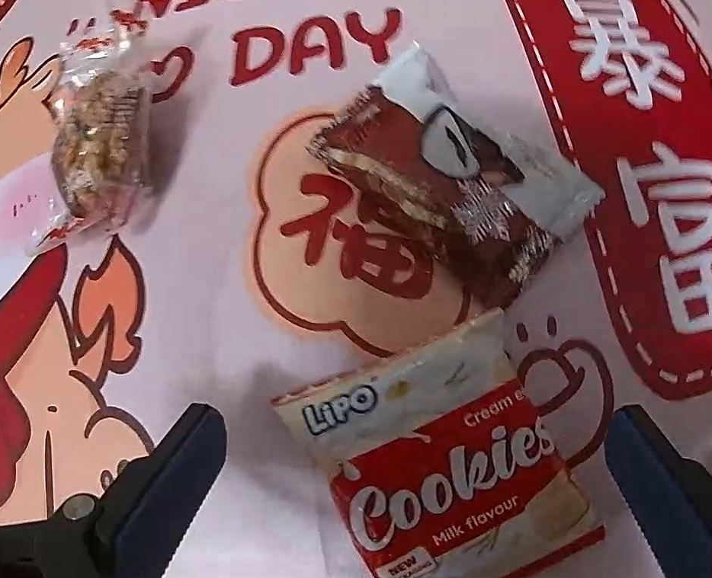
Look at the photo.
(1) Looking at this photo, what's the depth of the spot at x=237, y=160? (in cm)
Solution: about 15.6 cm
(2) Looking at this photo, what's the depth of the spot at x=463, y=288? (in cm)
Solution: about 13.8 cm
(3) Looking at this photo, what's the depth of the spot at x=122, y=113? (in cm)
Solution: about 13.6 cm
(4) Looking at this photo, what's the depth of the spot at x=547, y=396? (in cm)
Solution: about 12.8 cm
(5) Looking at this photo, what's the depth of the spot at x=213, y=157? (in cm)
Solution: about 15.8 cm
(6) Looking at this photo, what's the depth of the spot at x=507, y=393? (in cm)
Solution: about 11.5 cm
